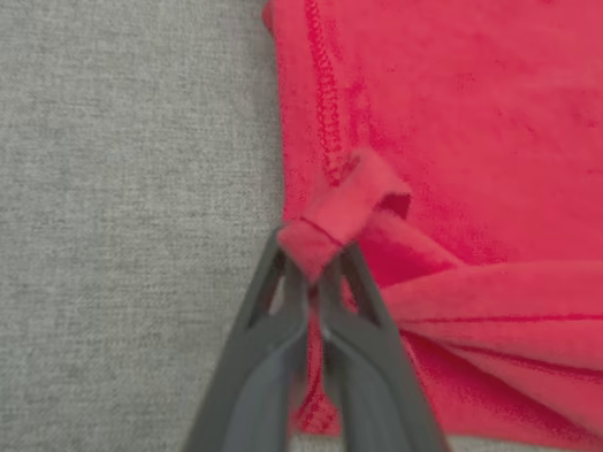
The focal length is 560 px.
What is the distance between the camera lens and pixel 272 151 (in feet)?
0.546

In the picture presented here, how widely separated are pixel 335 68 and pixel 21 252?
102mm

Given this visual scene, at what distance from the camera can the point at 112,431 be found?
0.128m

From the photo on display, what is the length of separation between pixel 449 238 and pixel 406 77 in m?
0.059

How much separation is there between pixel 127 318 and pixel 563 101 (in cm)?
16.2

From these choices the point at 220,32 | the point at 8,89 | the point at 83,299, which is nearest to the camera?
the point at 83,299

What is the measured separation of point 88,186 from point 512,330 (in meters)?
0.114

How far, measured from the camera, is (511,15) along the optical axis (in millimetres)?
210

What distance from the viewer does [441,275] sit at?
0.460 ft

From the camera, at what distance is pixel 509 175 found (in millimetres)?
177

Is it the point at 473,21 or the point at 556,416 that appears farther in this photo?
the point at 473,21

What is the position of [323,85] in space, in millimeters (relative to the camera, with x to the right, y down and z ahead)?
(7, -42, 166)

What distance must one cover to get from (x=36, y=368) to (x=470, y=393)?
106mm

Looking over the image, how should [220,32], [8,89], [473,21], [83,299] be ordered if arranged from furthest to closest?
[473,21], [220,32], [8,89], [83,299]

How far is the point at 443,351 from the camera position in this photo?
0.146 metres

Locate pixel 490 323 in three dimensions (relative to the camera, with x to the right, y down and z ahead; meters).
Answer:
(0.047, 0.024, 0.137)

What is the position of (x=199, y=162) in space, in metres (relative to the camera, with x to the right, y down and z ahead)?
(-0.029, -0.018, 0.159)

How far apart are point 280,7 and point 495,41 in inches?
3.25

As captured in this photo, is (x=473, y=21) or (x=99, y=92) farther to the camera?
(x=473, y=21)

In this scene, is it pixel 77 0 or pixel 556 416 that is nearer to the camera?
pixel 556 416

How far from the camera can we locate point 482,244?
6.40 inches

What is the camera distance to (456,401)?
0.144 metres

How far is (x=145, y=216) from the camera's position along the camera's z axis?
0.149 metres
